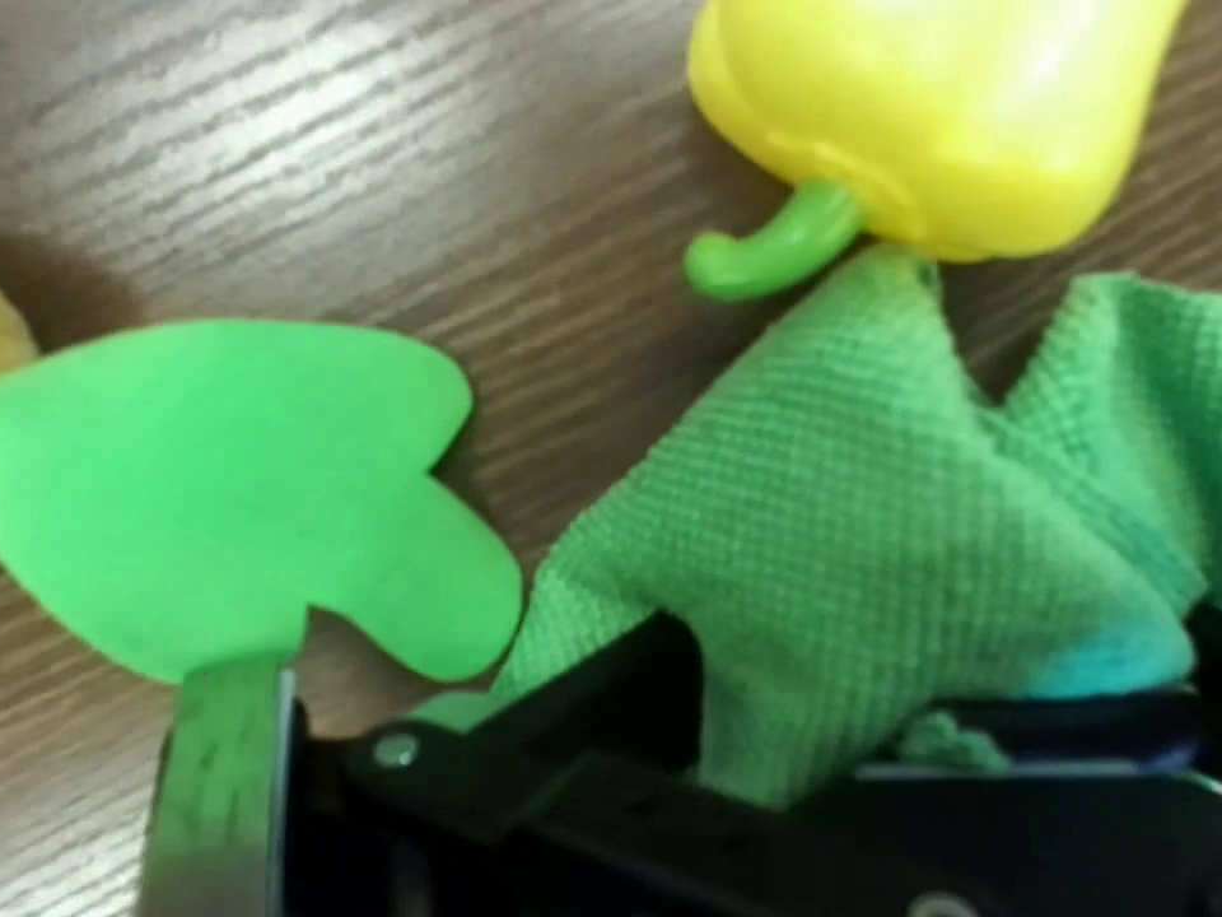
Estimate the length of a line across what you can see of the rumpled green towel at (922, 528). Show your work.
Real span ≈ 5.9 cm
Opposite edges: (855, 256), (964, 697)
Span in pixels = √((964 - 855)² + (697 - 256)²) = 454 px
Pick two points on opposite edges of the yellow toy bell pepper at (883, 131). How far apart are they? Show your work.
Real span ≈ 5.2 cm
Opposite edges: (717, 131), (1141, 131)
Span in pixels = 1141 - 717 = 424 px
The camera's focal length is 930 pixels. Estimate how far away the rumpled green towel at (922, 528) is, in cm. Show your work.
Depth = focal length · real span / span in pixels = 930 · 5.9 / 454 = 12.1 cm
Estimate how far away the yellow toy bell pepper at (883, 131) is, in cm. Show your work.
Depth = focal length · real span / span in pixels = 930 · 5.2 / 424 = 11.4 cm
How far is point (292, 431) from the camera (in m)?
0.121
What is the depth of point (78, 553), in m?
0.105
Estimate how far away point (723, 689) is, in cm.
12.8
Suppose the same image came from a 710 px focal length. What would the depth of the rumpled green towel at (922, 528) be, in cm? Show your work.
Depth = focal length · real span / span in pixels = 710 · 5.9 / 454 = 9.2 cm
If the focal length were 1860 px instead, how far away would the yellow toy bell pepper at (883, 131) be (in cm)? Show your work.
Depth = focal length · real span / span in pixels = 1860 · 5.2 / 424 = 22.8 cm
